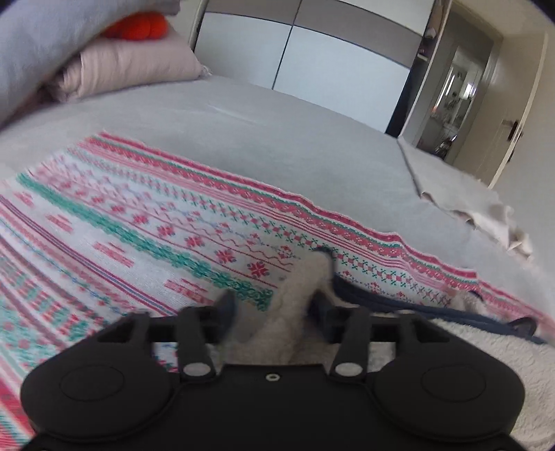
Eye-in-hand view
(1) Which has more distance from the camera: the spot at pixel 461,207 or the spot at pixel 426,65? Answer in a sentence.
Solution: Of the spot at pixel 426,65 and the spot at pixel 461,207, the more remote from the camera is the spot at pixel 426,65.
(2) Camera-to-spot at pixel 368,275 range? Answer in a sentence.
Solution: The z-distance from the camera to the spot at pixel 368,275 is 22.5 cm.
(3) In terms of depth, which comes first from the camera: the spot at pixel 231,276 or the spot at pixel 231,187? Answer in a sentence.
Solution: Comparing how far the spot at pixel 231,276 and the spot at pixel 231,187 are from the camera, the nearer is the spot at pixel 231,276.
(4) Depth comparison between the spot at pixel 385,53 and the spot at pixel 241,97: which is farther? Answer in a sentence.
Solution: Comparing how far the spot at pixel 385,53 and the spot at pixel 241,97 are from the camera, the farther is the spot at pixel 385,53.
